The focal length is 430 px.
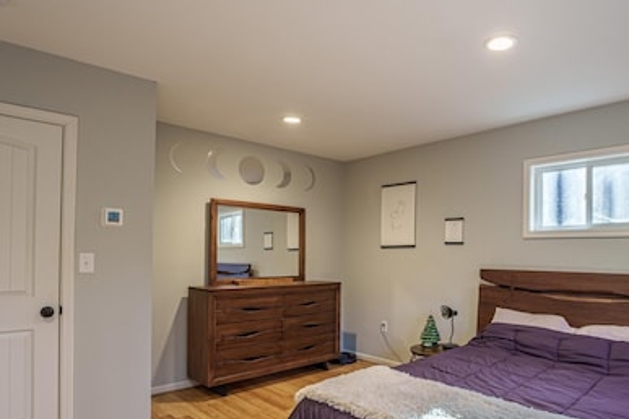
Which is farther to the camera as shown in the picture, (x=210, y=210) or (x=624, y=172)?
(x=210, y=210)

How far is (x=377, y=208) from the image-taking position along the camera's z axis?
4950 mm

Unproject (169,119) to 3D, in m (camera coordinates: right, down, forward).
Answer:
(-1.21, -0.75, 4.09)

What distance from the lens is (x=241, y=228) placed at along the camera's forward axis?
4.53m

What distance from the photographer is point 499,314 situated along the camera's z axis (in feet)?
10.8

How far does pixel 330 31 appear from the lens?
7.84 feet

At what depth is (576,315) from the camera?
295 cm

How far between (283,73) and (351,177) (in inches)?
101

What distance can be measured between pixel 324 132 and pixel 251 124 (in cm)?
67

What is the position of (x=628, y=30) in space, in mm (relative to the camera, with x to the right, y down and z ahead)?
(1606, -915, 2097)

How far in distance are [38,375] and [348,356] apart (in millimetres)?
3028

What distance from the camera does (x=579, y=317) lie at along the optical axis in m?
2.93

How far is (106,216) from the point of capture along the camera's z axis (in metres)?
2.97

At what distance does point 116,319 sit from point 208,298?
958mm

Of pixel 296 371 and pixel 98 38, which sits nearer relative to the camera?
pixel 98 38

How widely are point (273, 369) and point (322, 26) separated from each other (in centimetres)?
307

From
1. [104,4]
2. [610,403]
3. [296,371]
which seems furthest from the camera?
[296,371]

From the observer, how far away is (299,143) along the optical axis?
4707 mm

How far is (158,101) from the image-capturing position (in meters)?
3.63

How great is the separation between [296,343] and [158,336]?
1.26 meters

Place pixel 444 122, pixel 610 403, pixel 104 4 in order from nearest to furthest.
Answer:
pixel 610 403
pixel 104 4
pixel 444 122

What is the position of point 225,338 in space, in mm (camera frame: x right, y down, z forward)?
(-761, 1155, 3863)

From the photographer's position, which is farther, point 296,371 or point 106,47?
point 296,371
